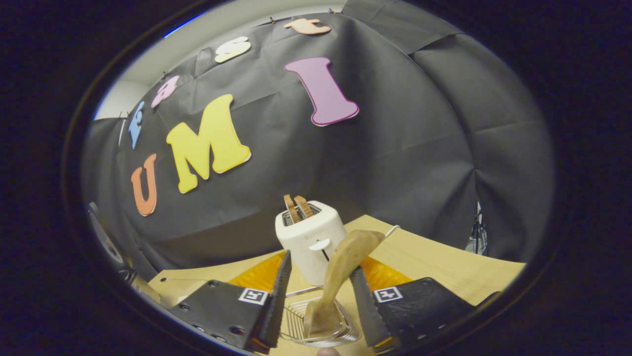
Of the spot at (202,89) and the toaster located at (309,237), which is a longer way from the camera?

spot at (202,89)

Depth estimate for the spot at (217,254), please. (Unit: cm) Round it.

52

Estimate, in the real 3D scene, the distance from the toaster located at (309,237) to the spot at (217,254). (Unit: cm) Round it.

50

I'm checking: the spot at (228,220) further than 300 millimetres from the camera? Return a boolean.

True

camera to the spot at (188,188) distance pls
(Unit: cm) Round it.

47

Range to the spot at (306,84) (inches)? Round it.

16

